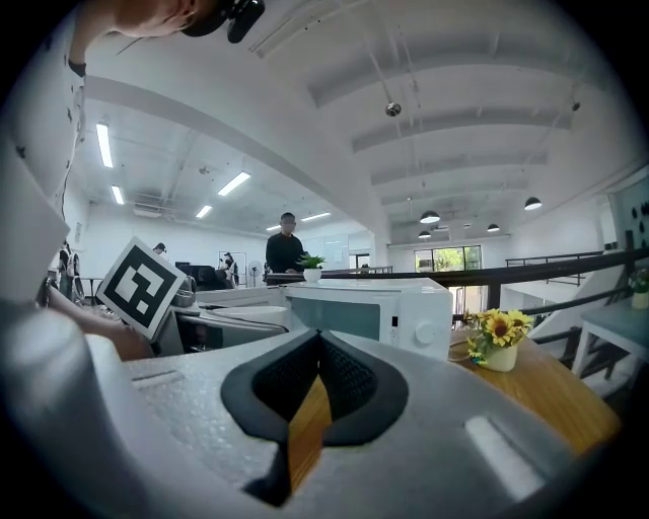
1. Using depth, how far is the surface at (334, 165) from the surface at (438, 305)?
2.67 metres or so.
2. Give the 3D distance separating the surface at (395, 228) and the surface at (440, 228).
Straight line: 1.77 metres.
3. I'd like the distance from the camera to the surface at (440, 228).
Depth: 5.02 metres.
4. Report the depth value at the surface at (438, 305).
Approximately 0.23 metres.
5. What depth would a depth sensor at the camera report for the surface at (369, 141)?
Approximately 2.75 metres.
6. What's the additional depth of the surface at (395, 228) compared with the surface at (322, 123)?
Estimated 3.72 metres.
